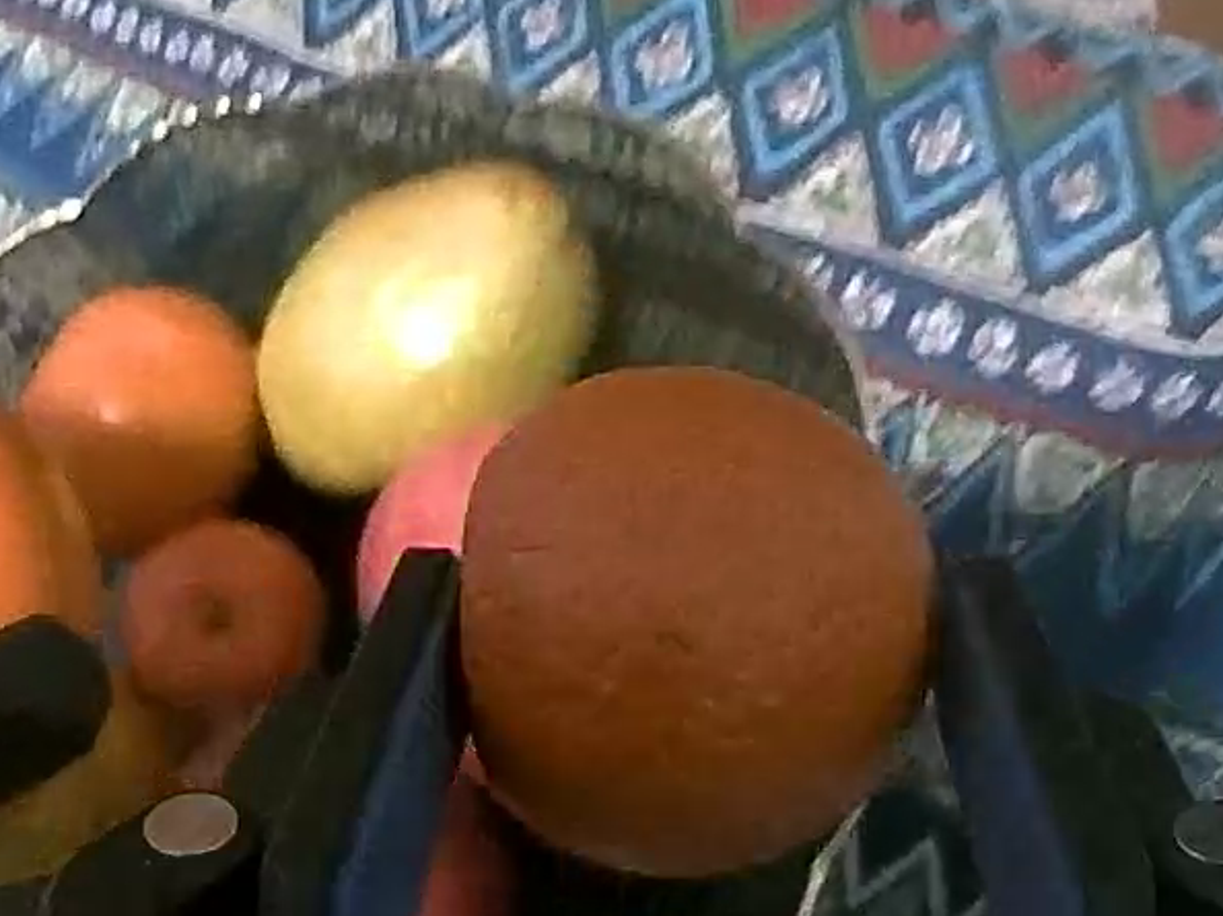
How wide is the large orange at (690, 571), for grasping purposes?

approximately 39 millimeters

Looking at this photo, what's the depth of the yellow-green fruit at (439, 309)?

approximately 233 millimeters

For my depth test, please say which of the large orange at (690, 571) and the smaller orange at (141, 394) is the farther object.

the smaller orange

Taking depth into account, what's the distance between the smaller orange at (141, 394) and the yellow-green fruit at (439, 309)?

approximately 71 millimeters

